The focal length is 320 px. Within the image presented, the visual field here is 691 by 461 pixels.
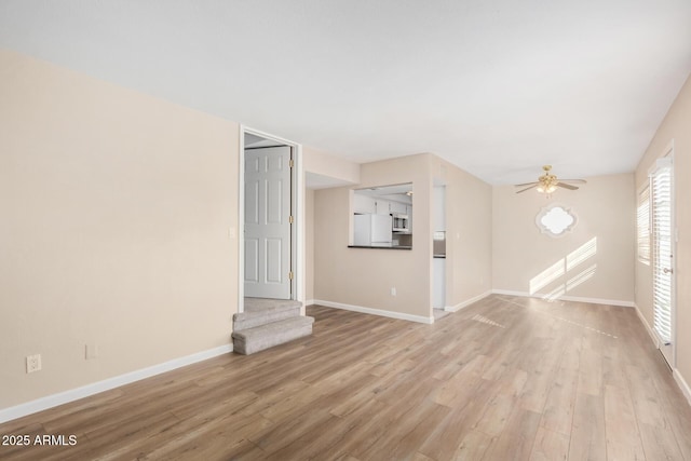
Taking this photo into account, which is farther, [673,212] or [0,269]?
[673,212]

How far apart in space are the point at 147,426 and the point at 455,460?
6.39 ft

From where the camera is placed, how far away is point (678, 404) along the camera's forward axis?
2436mm

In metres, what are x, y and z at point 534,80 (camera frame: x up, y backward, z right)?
(1.17, -2.51, 1.47)

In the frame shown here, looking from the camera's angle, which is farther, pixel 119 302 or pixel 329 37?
pixel 119 302

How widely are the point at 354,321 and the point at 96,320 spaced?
10.5ft

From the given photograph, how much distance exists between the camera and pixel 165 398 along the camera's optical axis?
8.18ft

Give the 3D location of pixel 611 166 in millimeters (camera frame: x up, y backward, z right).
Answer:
(1101, -5566, 4600)

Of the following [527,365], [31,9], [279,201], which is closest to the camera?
[31,9]

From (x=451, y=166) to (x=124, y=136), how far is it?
181 inches

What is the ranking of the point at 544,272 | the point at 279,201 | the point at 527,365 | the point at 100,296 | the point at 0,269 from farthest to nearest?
the point at 544,272
the point at 279,201
the point at 527,365
the point at 100,296
the point at 0,269

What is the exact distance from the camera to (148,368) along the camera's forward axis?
2.87 meters

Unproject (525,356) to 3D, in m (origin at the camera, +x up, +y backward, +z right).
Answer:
(-1.35, -3.43, 1.92)

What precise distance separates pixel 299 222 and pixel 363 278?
1717 mm

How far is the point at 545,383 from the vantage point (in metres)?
2.78

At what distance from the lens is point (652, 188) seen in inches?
159

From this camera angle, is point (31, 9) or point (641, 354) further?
point (641, 354)

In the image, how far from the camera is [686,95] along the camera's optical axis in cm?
253

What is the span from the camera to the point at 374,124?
11.7 ft

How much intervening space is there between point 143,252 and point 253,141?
213cm

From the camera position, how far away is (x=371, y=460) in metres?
1.80

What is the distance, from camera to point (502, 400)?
98.1 inches

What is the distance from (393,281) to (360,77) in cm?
334
